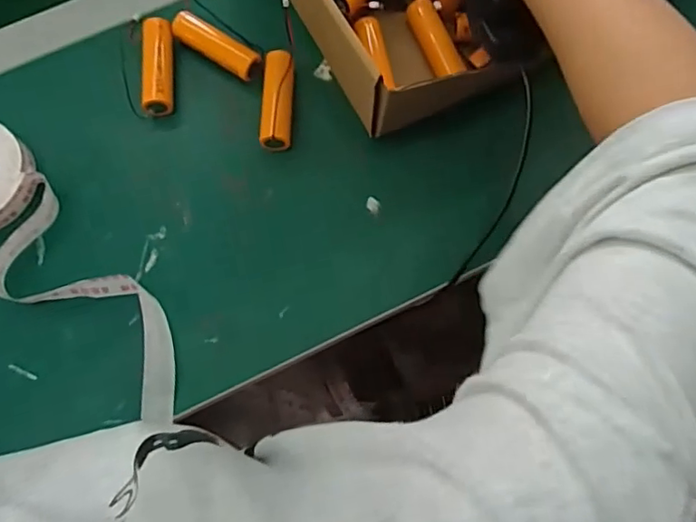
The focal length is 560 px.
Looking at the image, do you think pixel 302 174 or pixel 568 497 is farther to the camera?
pixel 302 174

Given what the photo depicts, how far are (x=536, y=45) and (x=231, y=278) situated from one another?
24.3 cm

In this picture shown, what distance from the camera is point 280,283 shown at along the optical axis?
1.257 feet

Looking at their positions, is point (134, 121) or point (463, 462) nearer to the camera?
point (463, 462)

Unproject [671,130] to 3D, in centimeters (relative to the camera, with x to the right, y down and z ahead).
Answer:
(13.1, -5.3, 22.9)

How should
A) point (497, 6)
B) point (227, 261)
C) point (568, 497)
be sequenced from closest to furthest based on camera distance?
point (568, 497) → point (497, 6) → point (227, 261)

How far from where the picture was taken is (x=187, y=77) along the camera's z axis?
16.68 inches

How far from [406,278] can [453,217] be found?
54 mm

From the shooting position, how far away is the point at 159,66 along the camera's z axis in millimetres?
407

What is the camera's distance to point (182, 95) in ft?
1.382

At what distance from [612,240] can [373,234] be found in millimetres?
201

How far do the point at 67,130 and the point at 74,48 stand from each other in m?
0.067

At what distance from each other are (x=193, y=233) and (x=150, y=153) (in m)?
0.073

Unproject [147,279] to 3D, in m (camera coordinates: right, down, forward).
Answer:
(-0.137, 0.013, 0.379)

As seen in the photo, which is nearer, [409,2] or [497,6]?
[497,6]

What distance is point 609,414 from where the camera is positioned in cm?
13.8

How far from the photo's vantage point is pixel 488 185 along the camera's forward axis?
0.382m

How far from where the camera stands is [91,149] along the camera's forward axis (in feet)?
1.349

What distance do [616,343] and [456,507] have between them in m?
0.069

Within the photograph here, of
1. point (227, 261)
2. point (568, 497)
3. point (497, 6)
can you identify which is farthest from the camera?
point (227, 261)

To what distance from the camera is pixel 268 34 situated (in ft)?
1.430

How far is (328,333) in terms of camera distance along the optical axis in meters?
0.369

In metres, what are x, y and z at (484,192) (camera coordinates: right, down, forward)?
(0.093, -0.047, 0.382)
